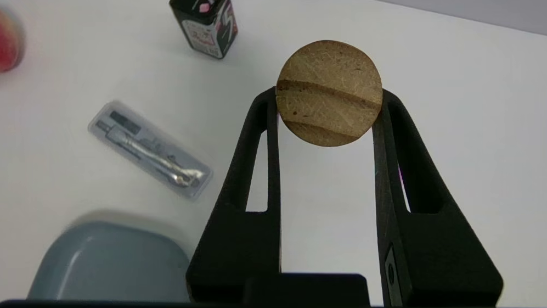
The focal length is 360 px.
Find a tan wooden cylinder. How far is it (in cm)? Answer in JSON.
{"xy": [330, 92], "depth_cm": 8.7}
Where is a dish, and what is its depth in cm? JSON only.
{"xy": [102, 267], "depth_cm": 31.4}
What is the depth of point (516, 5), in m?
0.375
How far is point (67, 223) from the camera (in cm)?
33.1
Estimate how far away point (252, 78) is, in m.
0.383
